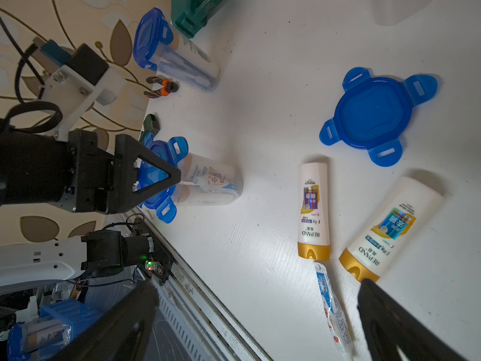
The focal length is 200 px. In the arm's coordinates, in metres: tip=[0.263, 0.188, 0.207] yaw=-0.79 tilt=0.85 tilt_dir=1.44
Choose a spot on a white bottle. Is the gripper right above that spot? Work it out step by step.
White bottle: pixel (412, 202)
Where the gripper would land: (344, 243)
Offset right in the image ≈ 0.072 m
Offset up in the image ≈ 0.046 m
Image right, in the arm's axes = (cos(yaw), sin(yaw)) = (cos(-0.79), sin(-0.79)) = (0.704, -0.710)
Image up, in the arm's axes = (-sin(yaw), cos(yaw)) = (0.710, 0.704)
Move = offset right × image right + offset up × image up = 0.072 × (0.704, -0.710) + 0.046 × (0.710, 0.704) = (0.083, -0.019) m
New position = tip + move = (0.263, 0.188) + (0.083, -0.019) = (0.346, 0.169) m
Length of the move = √(0.083² + (-0.019)²) = 0.085 m
Lined up (within 0.02 m)? 0.085 ≥ 0.02, so no
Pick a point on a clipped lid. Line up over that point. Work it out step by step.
Clipped lid: pixel (153, 29)
Where the gripper would land: (344, 243)
Offset right in the image ≈ -0.239 m
Offset up in the image ≈ 0.304 m
Image right, in the arm's axes = (cos(yaw), sin(yaw)) = (cos(-0.79), sin(-0.79)) = (0.704, -0.710)
Image up, in the arm's axes = (-sin(yaw), cos(yaw)) = (0.710, 0.704)
Move = offset right × image right + offset up × image up = -0.239 × (0.704, -0.710) + 0.304 × (0.710, 0.704) = (0.048, 0.384) m
New position = tip + move = (0.263, 0.188) + (0.048, 0.384) = (0.311, 0.572) m
Length of the move = √(0.048² + 0.384²) = 0.387 m
Lined up to begin with (within 0.02 m)? 0.387 ≥ 0.02, so no
